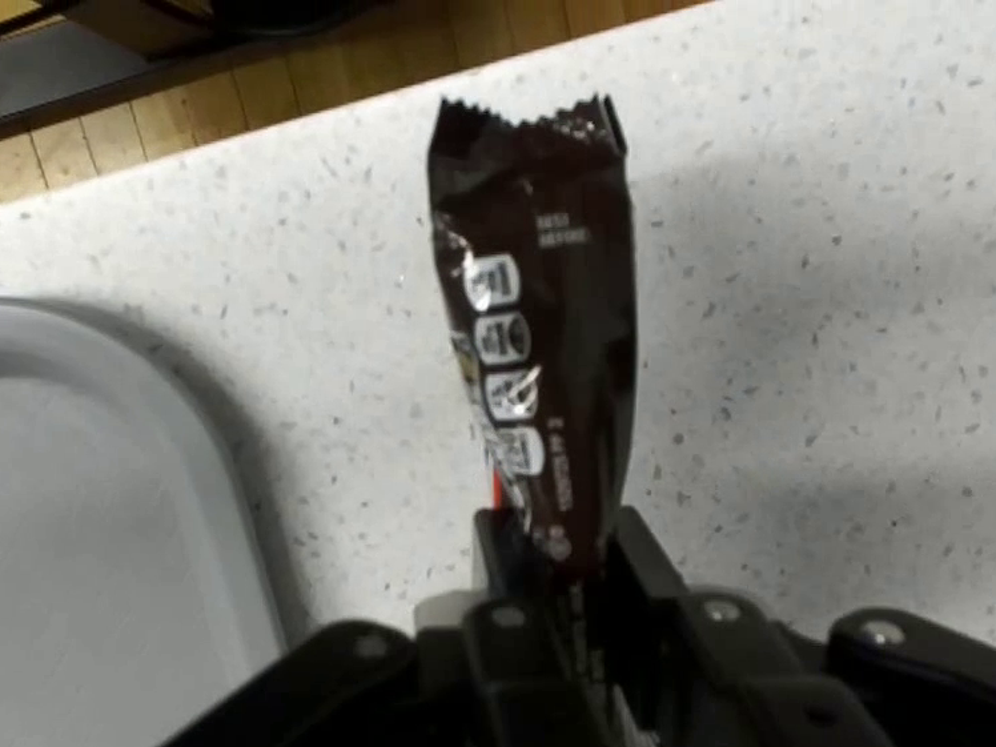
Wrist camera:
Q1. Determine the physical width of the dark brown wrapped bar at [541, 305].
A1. 2.3 cm

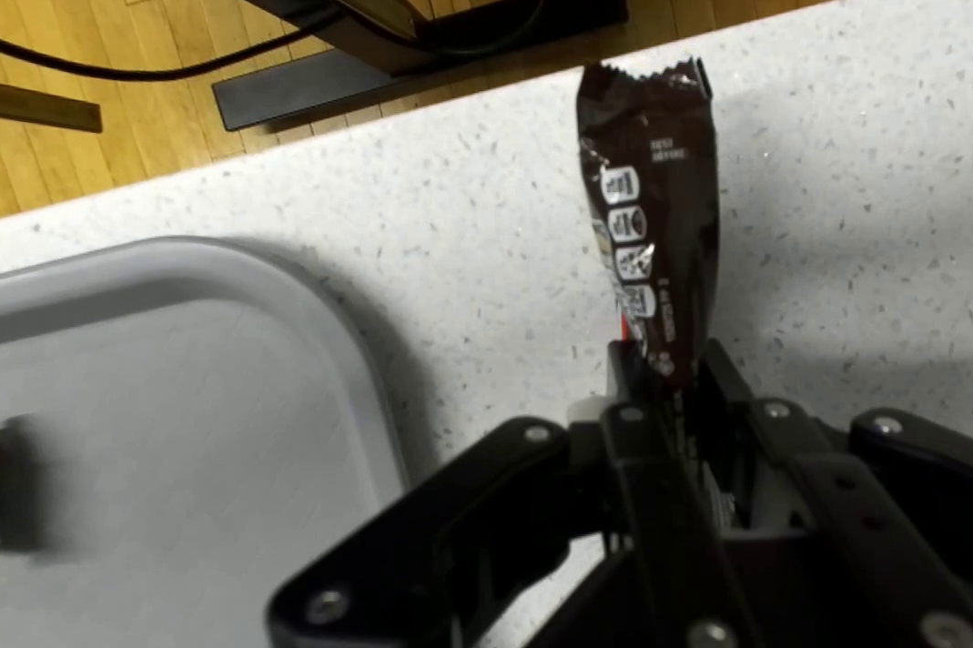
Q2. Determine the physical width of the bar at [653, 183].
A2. 2.6 cm

